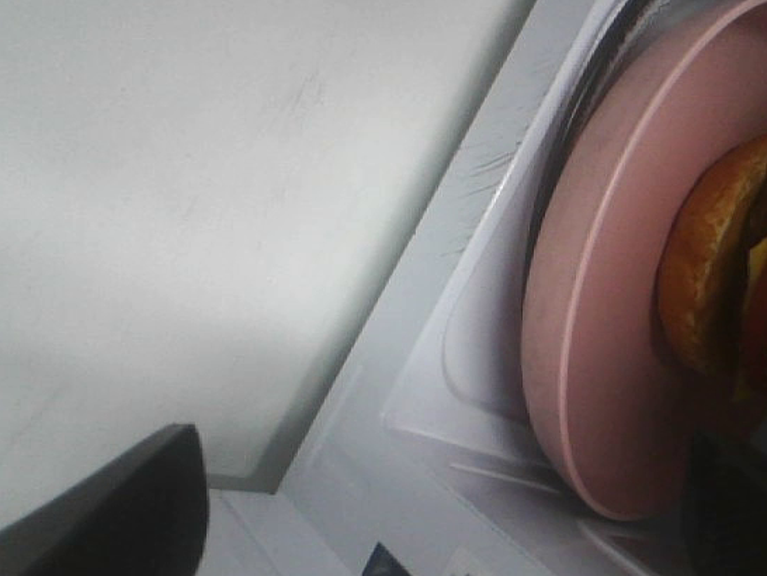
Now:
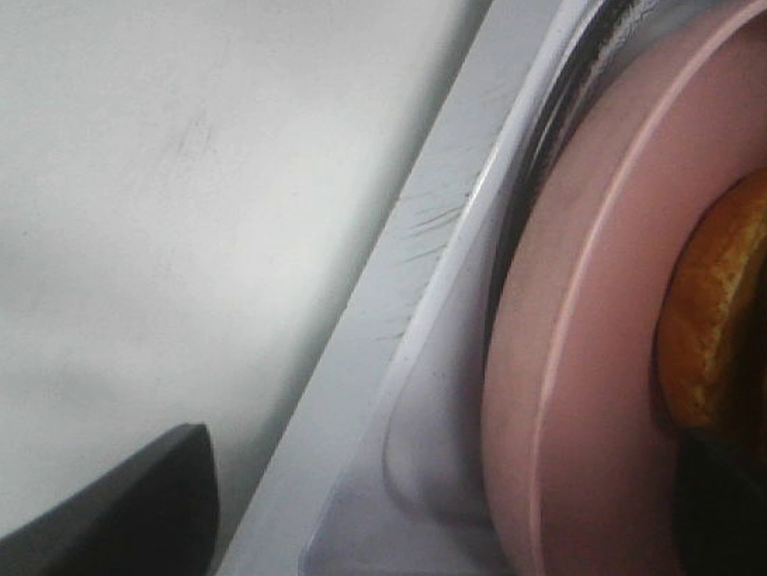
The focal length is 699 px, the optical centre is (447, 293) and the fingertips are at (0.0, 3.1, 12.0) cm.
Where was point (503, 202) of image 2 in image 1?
[544, 152]
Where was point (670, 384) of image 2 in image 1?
[667, 312]
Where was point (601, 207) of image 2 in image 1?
[623, 153]
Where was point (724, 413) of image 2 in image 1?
[709, 335]
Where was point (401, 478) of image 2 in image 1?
[454, 369]
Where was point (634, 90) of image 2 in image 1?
[651, 65]
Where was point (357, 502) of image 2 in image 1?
[421, 382]
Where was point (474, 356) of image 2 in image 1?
[513, 278]
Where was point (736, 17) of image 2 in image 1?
[732, 11]
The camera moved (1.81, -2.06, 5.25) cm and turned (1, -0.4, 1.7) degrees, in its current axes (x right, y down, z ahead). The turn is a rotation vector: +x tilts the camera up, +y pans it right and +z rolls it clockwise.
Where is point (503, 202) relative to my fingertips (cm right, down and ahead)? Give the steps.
Match in image 1: (544, 152)
Lens distortion: small
With the camera's turn undone = (544, 152) rotated by (-1, 0.4, -1.7) degrees = (545, 162)
Parallax in x = 545 - 503 = 42 px
Pixels from centre = 545 - 447 = 98 px
Depth = (focal length * move right - pixels from centre * move ahead) / parallax = (699 * 1.81 - 98 * 5.25) / 42 = (1265.19 - 514.5) / 42 = 750.69 / 42 = 17.9 cm
Right of the camera = (x - centre x) * depth / focal length = (503 - 447) * 17.9 / 699 = 1.4 cm
Down from the camera = (y - centre y) * depth / focal length = (202 - 293) * 17.9 / 699 = -2.3 cm
From the fingertips = (right, down, depth) - fingertips = (1.4, -2.3, 17.9) - (0.0, 3.1, 12.0) = (1.4, -5.4, 5.9) cm
Between the fingers? no
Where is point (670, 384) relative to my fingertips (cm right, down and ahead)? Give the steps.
Match in image 1: (667, 312)
Lens distortion: small
With the camera's turn undone = (667, 312) rotated by (-1, 0.4, -1.7) degrees = (673, 318)
Parallax in y = 318 - 384 = -66 px
Pixels from centre = 318 - 293 = 25 px
Depth = (focal length * move down - pixels from centre * move ahead) / parallax = (699 * (-2.06) - 25 * 5.25) / (-66) = (-1439.94 - 131.25) / (-66) = -1571.19 / (-66) = 23.8 cm
Right of the camera = (x - centre x) * depth / focal length = (670 - 447) * 23.8 / 699 = 7.6 cm
Down from the camera = (y - centre y) * depth / focal length = (384 - 293) * 23.8 / 699 = 3.1 cm
From the fingertips = (right, down, depth) - fingertips = (7.6, 3.1, 23.8) - (0.0, 3.1, 12.0) = (7.6, 0.0, 11.8) cm
Between the fingers? no
